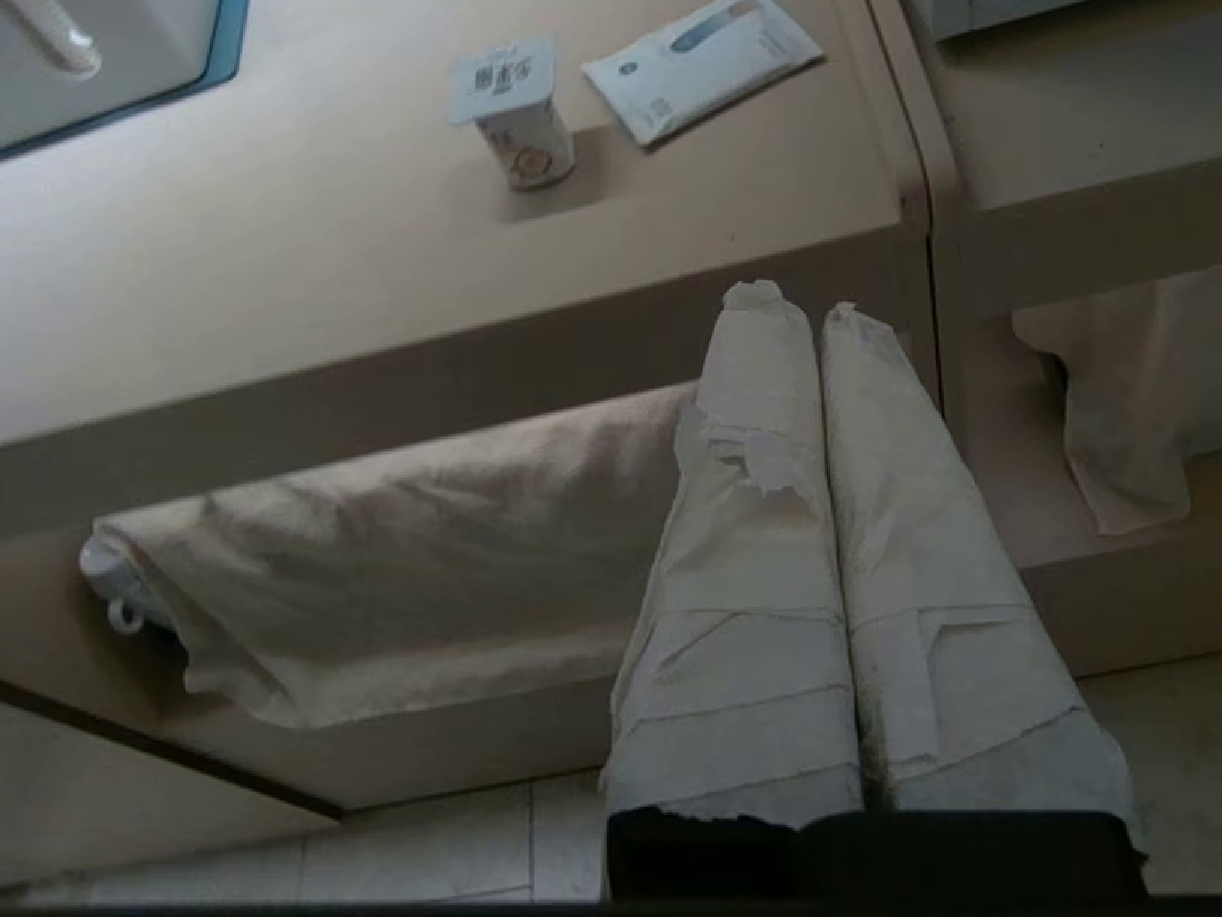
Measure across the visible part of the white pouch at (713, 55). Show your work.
Actual size: about 12.1 cm
Edges: (611, 107), (789, 17)
Size in pixels = sqrt((789 - 611)^2 + (107 - 17)^2) = 199 px
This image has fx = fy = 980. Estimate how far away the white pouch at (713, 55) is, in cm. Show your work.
Depth = focal length * actual size / size in pixels = 980 * 12.1 / 199 = 59.6 cm
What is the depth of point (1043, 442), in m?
0.953
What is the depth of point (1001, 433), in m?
0.966
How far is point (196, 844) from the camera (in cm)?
128.3
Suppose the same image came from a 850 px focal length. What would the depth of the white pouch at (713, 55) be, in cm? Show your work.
Depth = focal length * actual size / size in pixels = 850 * 12.1 / 199 = 51.7 cm
